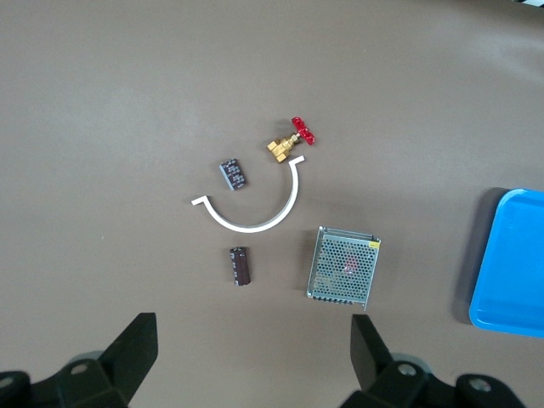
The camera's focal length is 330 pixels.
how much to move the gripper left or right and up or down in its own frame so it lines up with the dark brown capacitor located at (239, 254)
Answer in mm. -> left by 50 and down by 52
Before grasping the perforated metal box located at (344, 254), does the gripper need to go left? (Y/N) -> N
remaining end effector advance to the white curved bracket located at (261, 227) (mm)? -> 390
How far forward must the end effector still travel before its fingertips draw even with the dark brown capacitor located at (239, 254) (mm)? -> 392
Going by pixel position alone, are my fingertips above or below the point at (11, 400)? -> above
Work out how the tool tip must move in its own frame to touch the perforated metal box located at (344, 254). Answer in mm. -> right by 127, down by 51 and forward by 387
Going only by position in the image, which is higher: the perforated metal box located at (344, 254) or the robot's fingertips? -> the perforated metal box located at (344, 254)
